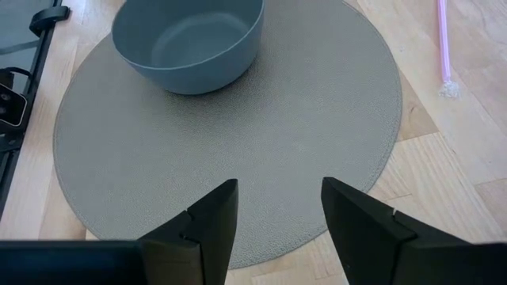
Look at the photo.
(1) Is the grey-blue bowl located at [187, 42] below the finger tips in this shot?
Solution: no
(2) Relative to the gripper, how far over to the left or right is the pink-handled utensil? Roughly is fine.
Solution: right by 18cm
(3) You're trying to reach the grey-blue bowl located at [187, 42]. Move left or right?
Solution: left
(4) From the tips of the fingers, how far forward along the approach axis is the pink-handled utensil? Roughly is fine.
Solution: 15cm
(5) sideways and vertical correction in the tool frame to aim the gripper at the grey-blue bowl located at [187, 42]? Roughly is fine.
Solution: left by 10cm; up by 6cm
